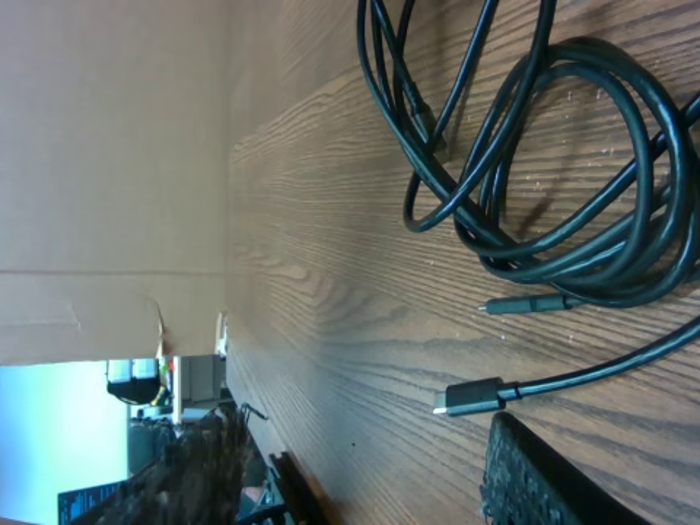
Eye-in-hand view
**How far are the spot at (499,378) and the spot at (554,269) from each other, in cm? Roughly is fine.**
About 8 centimetres.

**What distance is the spot at (554,269) from the camera at, in cm? Roughly is fine.**
About 15 centimetres.

**Give the 3D distance separating the spot at (673,168) and the spot at (441,352). Report lengths in cm. Roughly is fine.**
About 15 centimetres.

**From where this photo was taken, how far away is the spot at (673,168), in cm? Roughly is fine.**
About 12 centimetres.

**For this image, determine the depth of the spot at (441,352). Report lengths in cm. Roughly is fine.**
About 25 centimetres.

